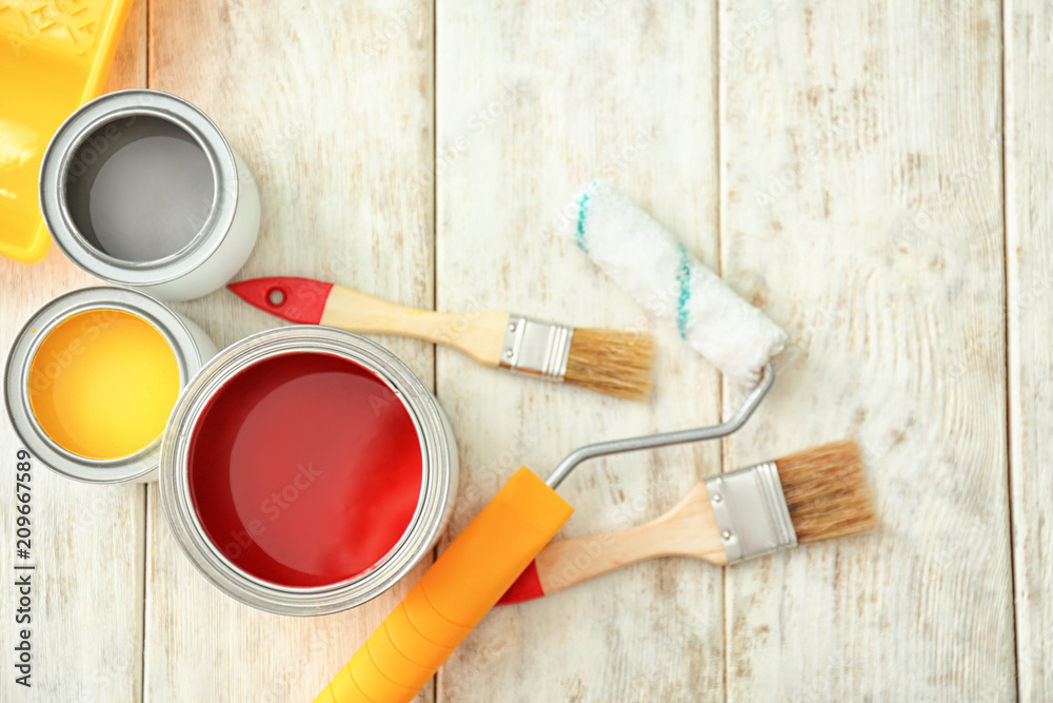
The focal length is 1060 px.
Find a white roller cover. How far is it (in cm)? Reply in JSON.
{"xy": [671, 281], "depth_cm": 46.5}
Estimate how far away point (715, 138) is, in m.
0.486
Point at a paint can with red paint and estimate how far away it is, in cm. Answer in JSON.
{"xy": [308, 469], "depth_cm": 41.3}
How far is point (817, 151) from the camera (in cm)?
48.6
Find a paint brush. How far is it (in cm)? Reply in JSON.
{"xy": [471, 334], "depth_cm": 47.1}
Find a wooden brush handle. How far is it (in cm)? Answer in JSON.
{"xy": [419, 324], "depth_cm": 47.1}
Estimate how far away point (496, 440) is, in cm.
47.8
